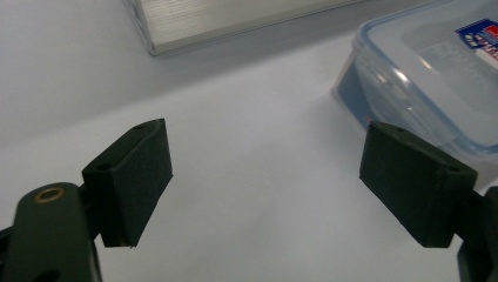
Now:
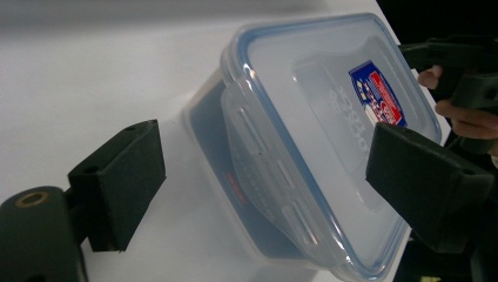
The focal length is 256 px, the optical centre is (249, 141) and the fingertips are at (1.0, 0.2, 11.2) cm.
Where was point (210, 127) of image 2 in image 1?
[352, 88]
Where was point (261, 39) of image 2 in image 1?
[376, 26]
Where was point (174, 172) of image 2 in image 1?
[323, 126]
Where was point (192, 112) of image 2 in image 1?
[337, 86]
